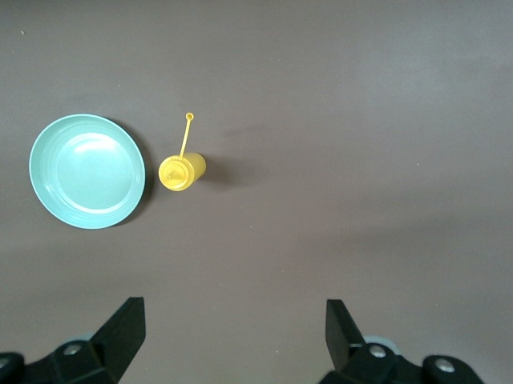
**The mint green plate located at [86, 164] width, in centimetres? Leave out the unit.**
19.5

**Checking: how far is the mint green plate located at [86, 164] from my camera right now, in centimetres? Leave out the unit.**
54.5

